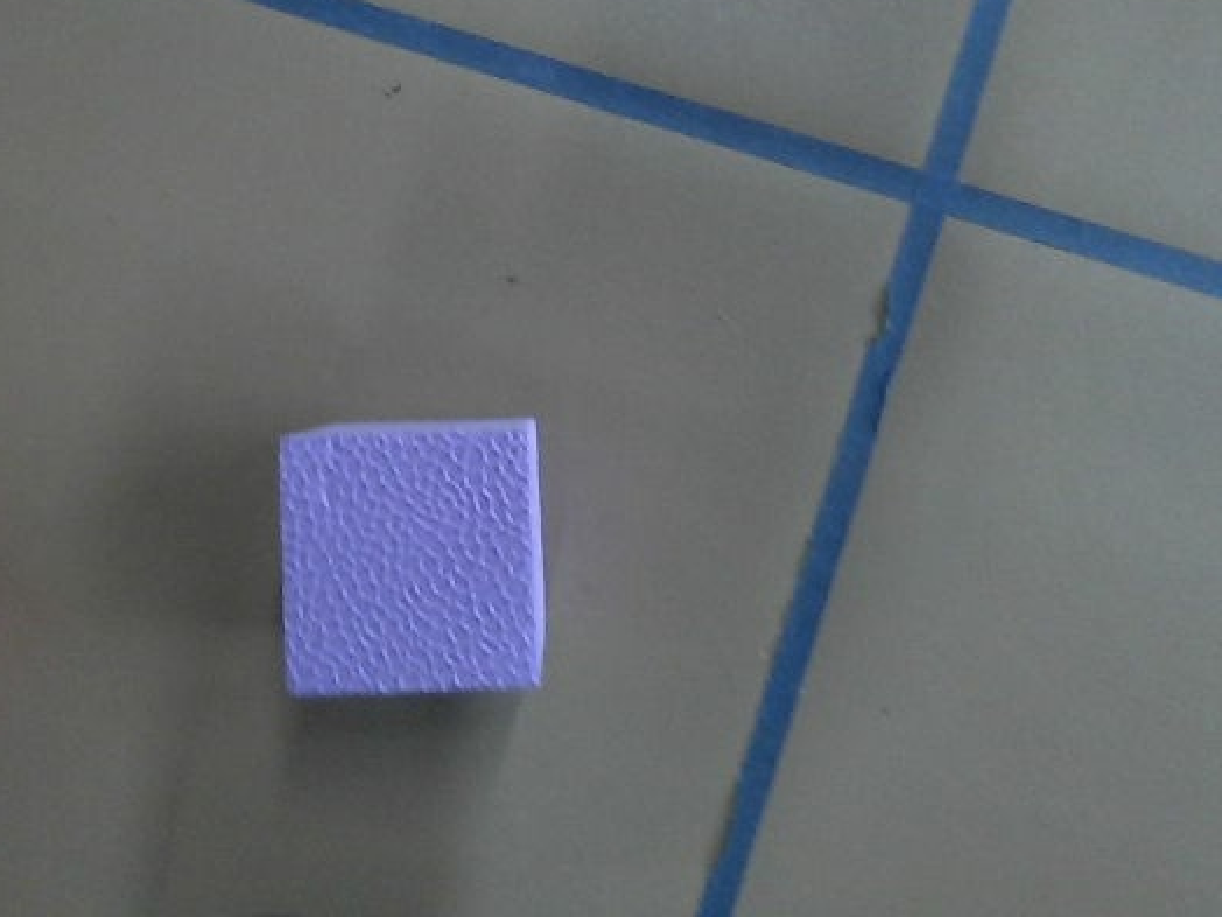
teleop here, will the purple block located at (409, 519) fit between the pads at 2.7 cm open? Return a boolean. False
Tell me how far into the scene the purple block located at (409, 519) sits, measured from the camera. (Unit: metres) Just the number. 0.255
